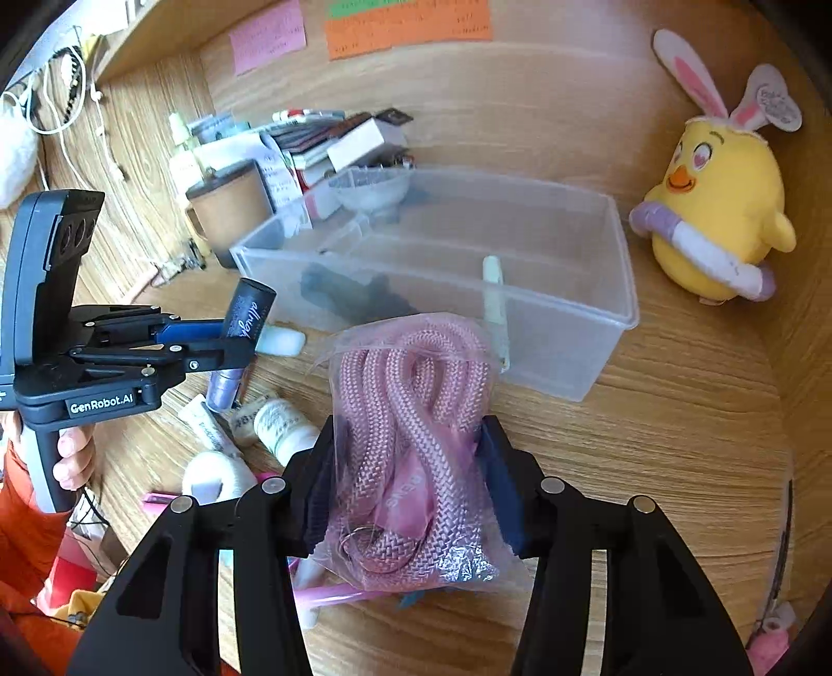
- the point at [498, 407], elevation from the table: 0mm
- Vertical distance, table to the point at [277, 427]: 28mm
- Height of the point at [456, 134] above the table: 86mm
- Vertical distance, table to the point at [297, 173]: 77mm
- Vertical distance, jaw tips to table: 44mm
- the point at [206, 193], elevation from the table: 106mm
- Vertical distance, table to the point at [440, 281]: 72mm
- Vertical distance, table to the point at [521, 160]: 58mm
